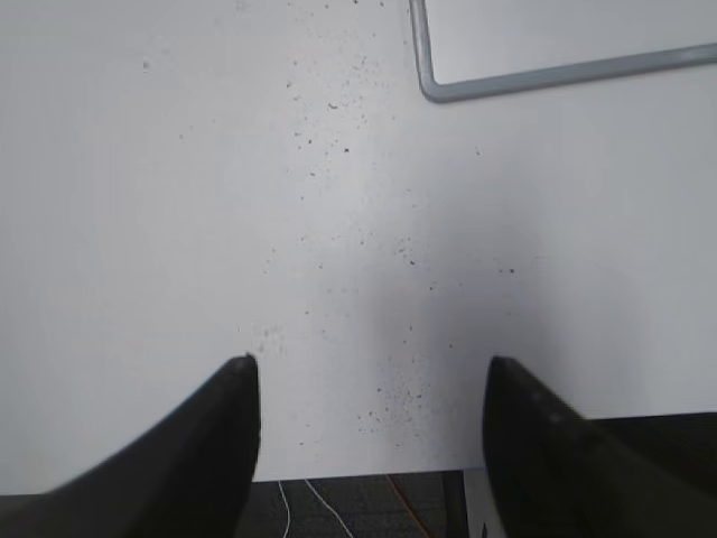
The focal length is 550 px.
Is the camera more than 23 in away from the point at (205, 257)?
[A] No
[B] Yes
[A] No
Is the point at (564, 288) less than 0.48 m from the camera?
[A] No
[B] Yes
[B] Yes
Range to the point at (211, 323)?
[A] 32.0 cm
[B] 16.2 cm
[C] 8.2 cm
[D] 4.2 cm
[A] 32.0 cm
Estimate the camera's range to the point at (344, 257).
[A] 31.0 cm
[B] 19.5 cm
[A] 31.0 cm
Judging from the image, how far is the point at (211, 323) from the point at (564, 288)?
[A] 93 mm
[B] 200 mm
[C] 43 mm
[B] 200 mm
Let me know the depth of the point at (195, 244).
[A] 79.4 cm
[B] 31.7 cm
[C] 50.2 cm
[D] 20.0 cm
[B] 31.7 cm
